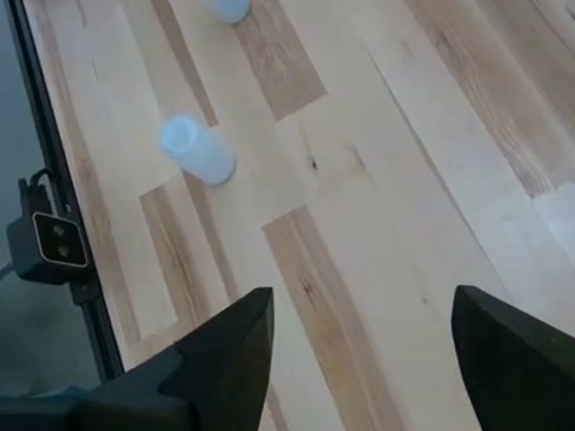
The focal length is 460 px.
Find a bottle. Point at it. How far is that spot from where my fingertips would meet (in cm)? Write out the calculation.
Where the fingertips would meet: pixel (365, 308), depth ≈ 10.9 cm
Bottle: pixel (194, 147), depth ≈ 31.7 cm
Forward = object depth − fingertip depth = 31.7 − 10.9 = 20.8 cm
Right of the fingertips ≈ -9.7 cm
Down from the fingertips ≈ -7.4 cm
Straight-line distance = √(forward² + right² + down²) = √(20.8² + (-9.7)² + (-7.4)²) = 24.1 cm
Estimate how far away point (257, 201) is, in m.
0.356
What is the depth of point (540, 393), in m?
0.070
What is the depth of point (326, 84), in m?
0.365
